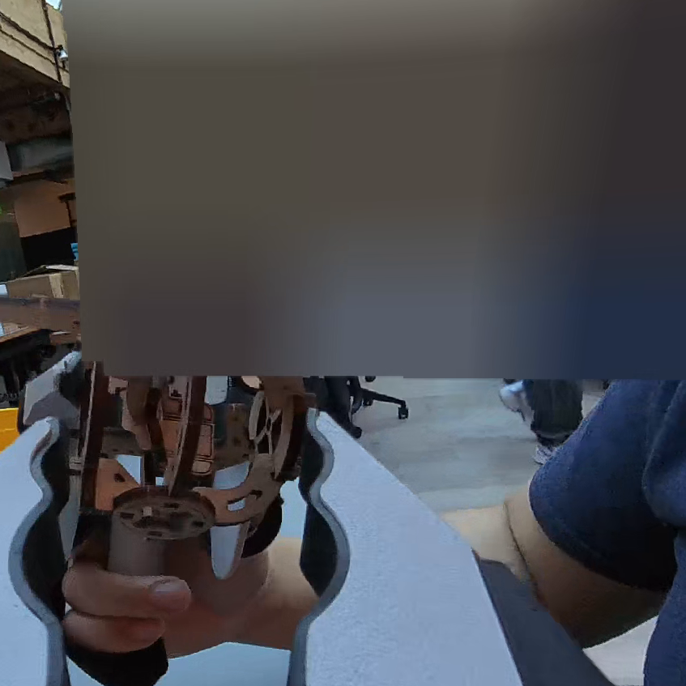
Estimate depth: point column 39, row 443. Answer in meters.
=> 0.109 meters
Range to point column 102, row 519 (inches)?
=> 9.0 inches
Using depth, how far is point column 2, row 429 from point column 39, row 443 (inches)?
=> 27.4 inches
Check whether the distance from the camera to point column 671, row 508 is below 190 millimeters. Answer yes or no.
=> No
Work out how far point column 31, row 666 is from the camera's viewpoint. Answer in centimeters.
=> 6.4 centimeters
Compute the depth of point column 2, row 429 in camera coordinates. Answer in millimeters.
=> 704 millimeters
